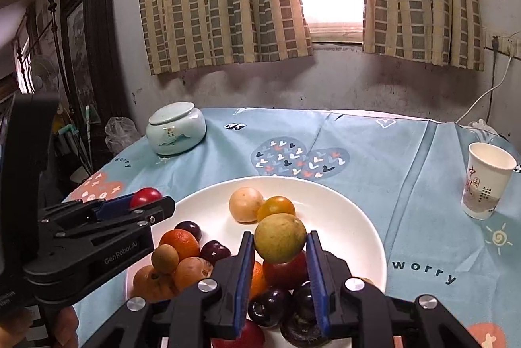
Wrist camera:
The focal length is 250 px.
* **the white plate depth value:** 10 in.
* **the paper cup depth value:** 8 in.
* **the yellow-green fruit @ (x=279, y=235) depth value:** 4 in.
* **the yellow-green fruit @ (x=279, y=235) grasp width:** 1 in.
